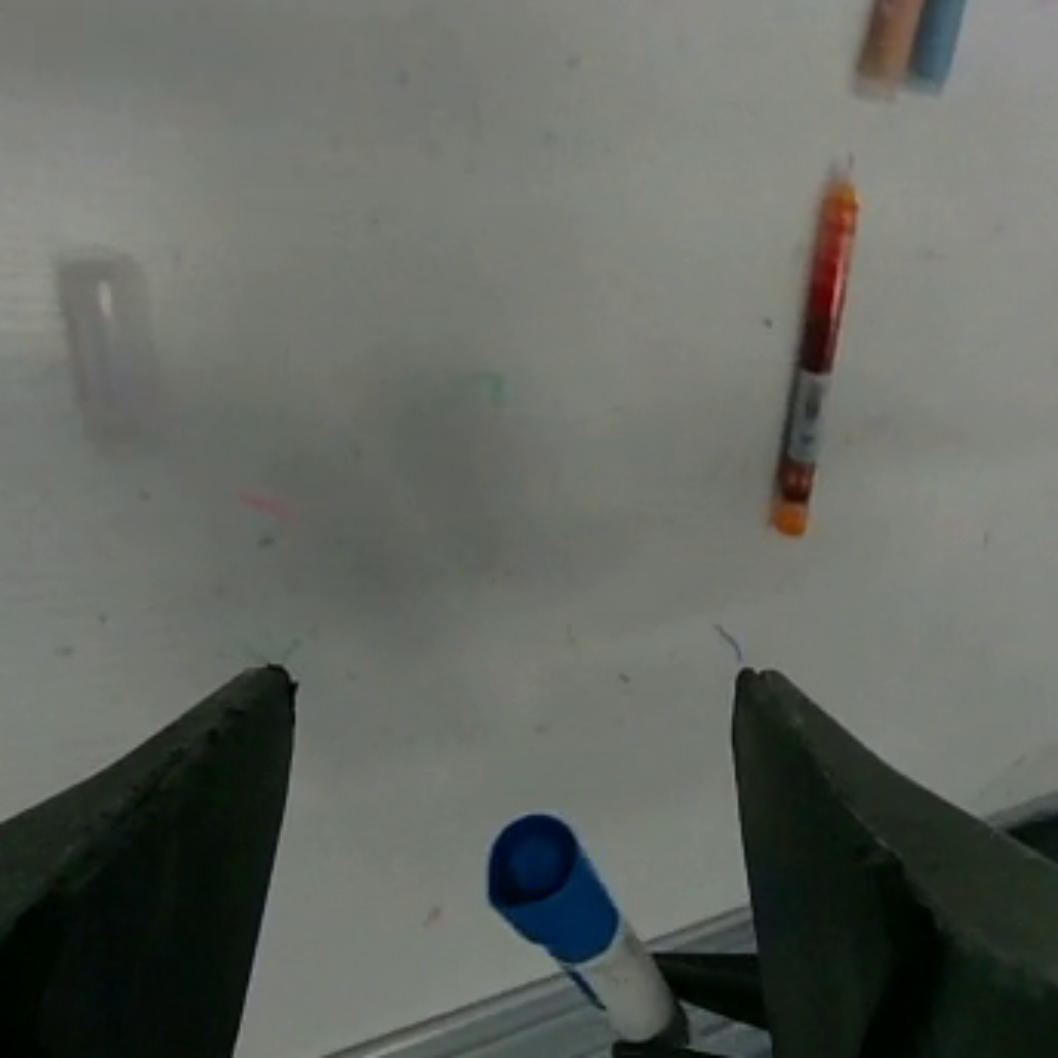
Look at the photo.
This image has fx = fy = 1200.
deeper of the slim pen near x=838, y=201 and the blue cap: The slim pen.
the blue pen near x=933, y=50 camera depth: 0.34 metres.
